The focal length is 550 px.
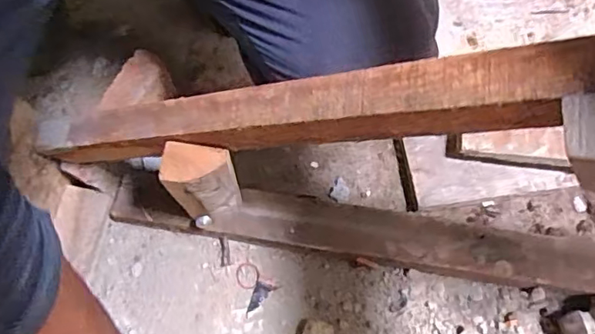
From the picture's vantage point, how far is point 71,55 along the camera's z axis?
74.4cm

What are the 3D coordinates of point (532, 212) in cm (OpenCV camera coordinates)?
(28.9, 5.5, 67.3)

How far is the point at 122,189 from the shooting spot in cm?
65.0

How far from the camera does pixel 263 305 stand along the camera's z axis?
634 mm

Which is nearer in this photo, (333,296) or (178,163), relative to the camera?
(178,163)

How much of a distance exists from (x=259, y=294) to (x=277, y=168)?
0.156 meters

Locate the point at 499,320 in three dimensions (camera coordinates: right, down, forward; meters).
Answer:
(0.231, 0.176, 0.628)

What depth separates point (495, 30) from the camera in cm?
76.2

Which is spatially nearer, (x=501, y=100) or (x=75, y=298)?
(x=501, y=100)

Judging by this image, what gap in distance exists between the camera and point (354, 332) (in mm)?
623

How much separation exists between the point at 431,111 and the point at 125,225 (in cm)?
46.1

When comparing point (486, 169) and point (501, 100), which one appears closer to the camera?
point (501, 100)

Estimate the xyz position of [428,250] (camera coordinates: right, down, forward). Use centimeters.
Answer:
(14.4, 9.2, 60.4)

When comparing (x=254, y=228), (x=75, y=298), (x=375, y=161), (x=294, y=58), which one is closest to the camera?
(x=75, y=298)

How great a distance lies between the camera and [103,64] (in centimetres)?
74.3

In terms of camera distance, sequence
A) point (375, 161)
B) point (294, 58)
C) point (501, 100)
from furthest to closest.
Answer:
point (375, 161)
point (294, 58)
point (501, 100)

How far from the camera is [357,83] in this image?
0.349 metres

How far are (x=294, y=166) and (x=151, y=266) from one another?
20.9 centimetres

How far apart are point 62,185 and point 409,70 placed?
0.466 meters

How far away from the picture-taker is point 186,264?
0.649 m

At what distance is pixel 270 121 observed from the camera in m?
0.389

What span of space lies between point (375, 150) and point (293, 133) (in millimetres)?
322

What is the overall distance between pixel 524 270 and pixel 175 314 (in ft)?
1.291
